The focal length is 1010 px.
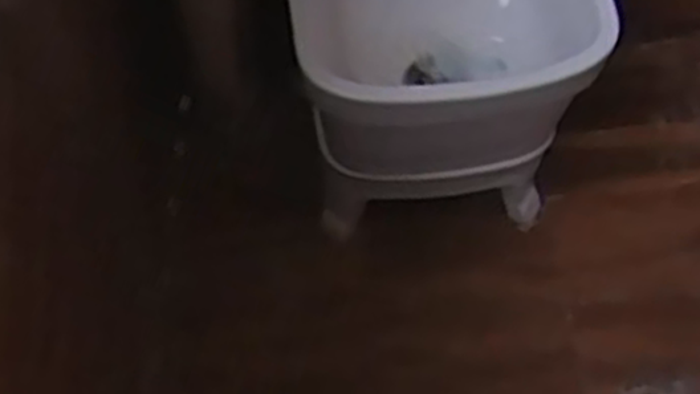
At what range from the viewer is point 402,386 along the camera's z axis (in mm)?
1532

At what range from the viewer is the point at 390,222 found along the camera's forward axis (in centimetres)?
161.7

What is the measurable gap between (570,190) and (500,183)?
227 mm

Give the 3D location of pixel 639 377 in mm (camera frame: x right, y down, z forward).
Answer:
(457, 283, 1596)

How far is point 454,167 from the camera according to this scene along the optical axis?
1.461 m

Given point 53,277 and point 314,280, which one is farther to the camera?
point 314,280

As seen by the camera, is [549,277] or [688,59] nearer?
[549,277]

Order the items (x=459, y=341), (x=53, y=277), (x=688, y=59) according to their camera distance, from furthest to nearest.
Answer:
1. (x=688, y=59)
2. (x=459, y=341)
3. (x=53, y=277)

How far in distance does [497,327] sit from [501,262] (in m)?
0.114

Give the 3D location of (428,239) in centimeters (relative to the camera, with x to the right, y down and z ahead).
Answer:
(12.8, 6.8, 163.5)

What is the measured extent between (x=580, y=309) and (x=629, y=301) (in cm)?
8.6

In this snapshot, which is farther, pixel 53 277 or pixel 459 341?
pixel 459 341

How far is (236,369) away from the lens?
1.488m

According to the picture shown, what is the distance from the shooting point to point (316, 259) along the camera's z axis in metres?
1.585

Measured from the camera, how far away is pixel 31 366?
4.443ft

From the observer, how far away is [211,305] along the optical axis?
150.0 cm

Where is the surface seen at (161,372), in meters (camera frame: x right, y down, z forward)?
(-0.266, 0.245, 1.444)

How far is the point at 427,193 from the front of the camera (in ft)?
4.964

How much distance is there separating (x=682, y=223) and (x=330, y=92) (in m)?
0.792

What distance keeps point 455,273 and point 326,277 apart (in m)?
0.202

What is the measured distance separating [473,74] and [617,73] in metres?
0.460

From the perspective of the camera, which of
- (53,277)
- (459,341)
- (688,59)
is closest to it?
(53,277)

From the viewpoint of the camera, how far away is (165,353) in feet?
4.767
